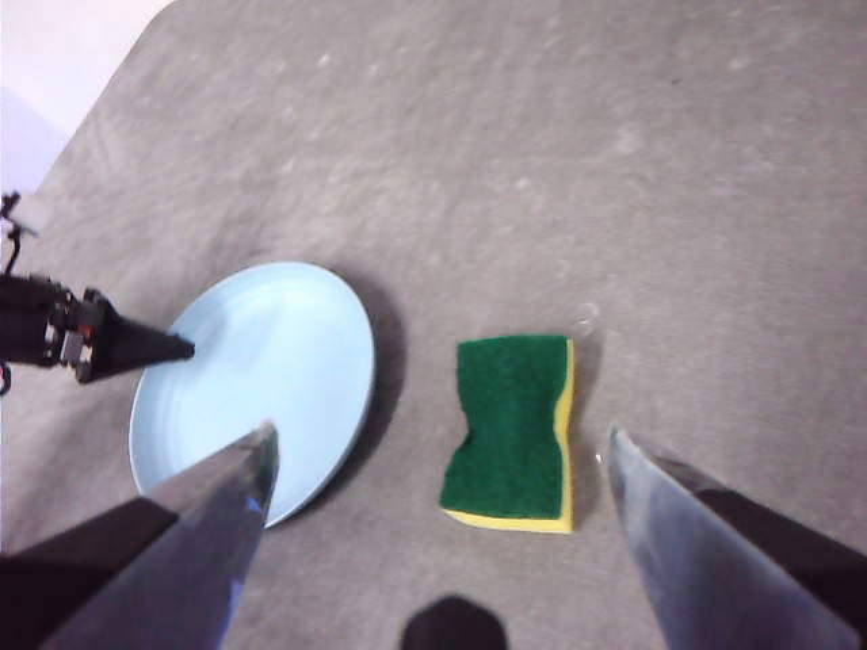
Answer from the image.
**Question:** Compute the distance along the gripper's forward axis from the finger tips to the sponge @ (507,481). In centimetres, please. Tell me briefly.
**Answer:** Looking down the gripper's axis, the fingertips are behind the sponge @ (507,481) by 14.7 centimetres.

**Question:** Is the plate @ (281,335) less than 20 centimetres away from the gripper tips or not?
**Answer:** No

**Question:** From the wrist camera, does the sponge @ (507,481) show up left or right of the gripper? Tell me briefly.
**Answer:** To center on the sponge @ (507,481), the arm must translate right.

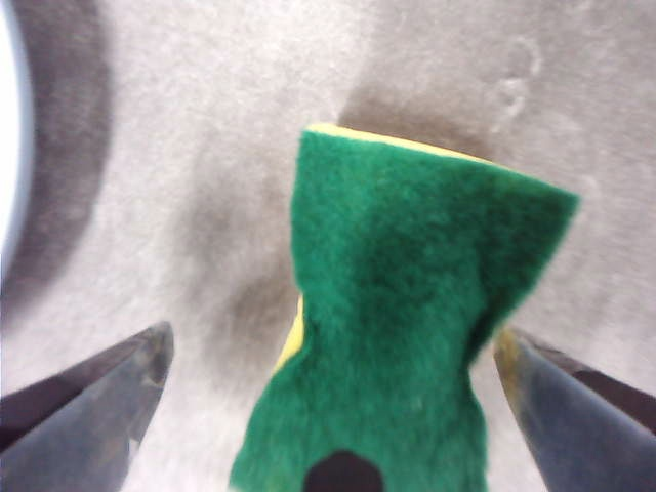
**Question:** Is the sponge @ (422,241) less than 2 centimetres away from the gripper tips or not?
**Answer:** No

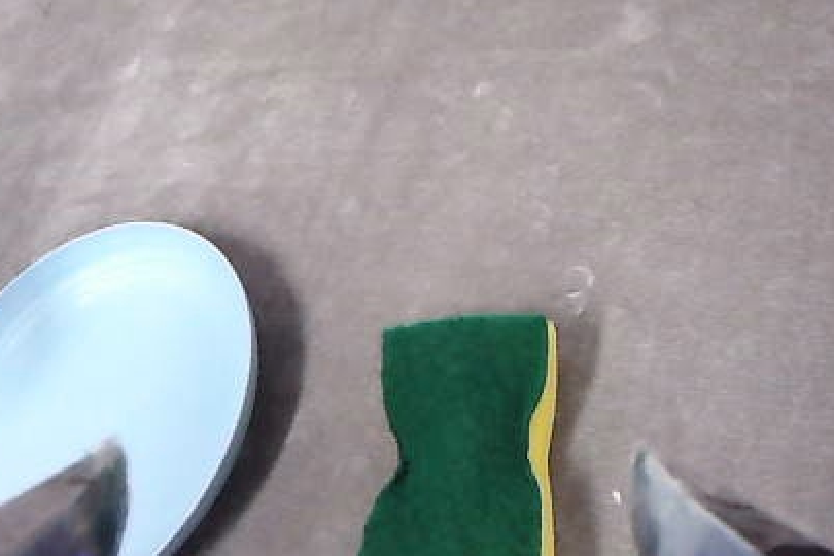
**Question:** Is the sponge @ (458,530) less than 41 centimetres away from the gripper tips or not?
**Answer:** Yes

